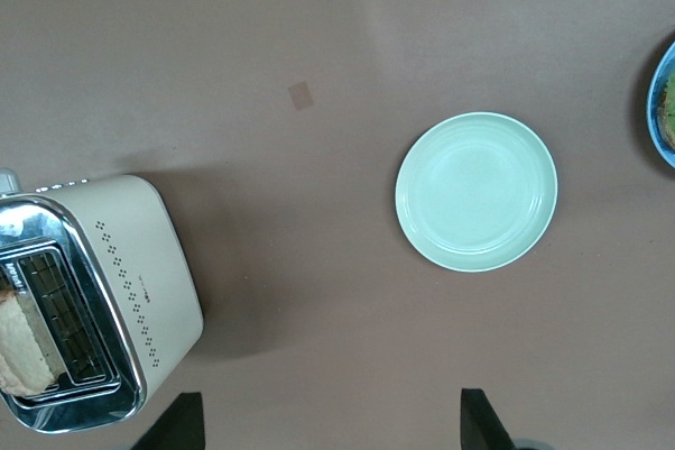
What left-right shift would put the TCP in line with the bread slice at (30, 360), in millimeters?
left: 309

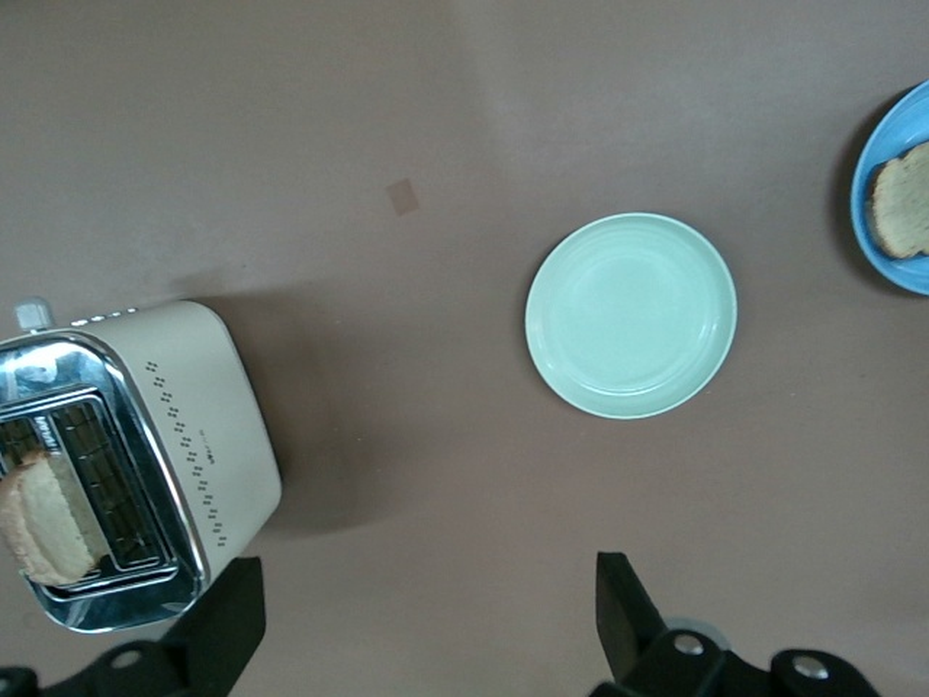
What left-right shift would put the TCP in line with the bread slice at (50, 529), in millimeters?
left: 300

